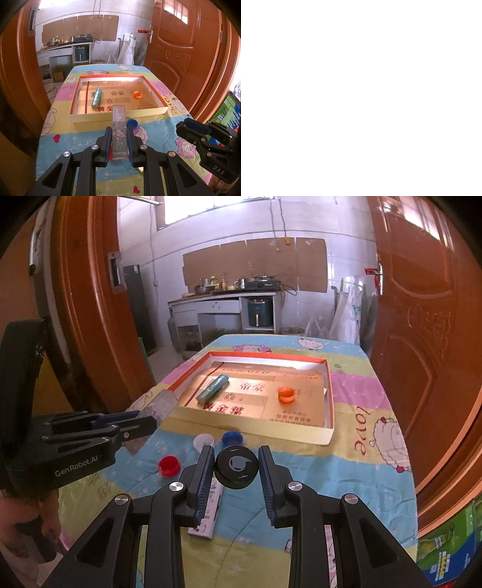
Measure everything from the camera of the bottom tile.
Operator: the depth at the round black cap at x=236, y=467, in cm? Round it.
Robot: 11 centimetres
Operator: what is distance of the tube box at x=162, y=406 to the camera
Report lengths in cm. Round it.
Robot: 18 centimetres
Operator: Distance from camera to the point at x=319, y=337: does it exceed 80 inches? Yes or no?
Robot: no
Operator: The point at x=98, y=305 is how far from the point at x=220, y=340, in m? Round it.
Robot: 0.46 metres
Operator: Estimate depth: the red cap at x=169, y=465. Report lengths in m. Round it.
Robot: 0.23 metres
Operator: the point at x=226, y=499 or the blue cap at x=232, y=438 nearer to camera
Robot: the point at x=226, y=499
